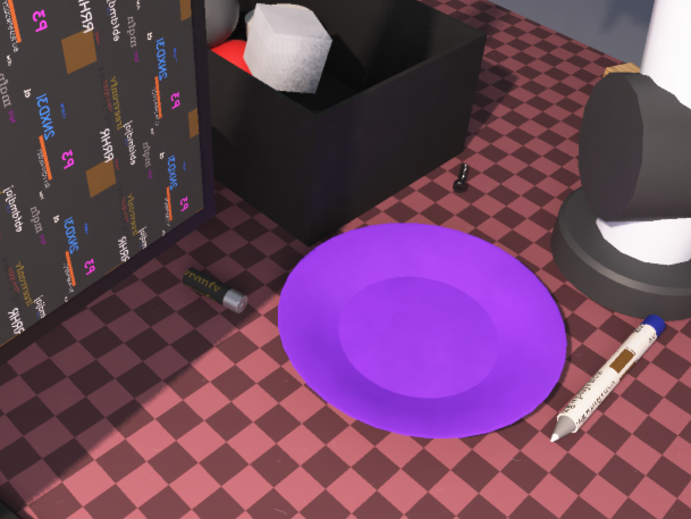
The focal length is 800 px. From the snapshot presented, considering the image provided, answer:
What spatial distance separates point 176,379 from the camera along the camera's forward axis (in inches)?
20.94

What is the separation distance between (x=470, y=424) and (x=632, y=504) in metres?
0.108

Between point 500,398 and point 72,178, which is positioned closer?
point 72,178

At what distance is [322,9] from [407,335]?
1.233ft

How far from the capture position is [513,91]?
0.835 metres

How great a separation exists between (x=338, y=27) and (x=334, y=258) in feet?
0.942

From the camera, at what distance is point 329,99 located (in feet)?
2.600

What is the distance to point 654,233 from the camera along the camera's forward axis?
58.1cm

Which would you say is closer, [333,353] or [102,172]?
[102,172]

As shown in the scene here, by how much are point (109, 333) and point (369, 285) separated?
191 millimetres

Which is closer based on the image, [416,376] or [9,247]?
[9,247]

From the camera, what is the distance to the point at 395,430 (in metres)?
0.489

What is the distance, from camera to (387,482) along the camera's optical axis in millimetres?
487

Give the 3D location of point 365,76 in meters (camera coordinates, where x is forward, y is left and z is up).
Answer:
(0.787, -0.020, 0.180)

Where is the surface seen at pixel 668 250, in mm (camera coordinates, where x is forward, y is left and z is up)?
(589, -238, 7)

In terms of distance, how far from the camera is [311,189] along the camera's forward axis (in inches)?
23.50

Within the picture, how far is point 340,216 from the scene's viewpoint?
64.7 cm
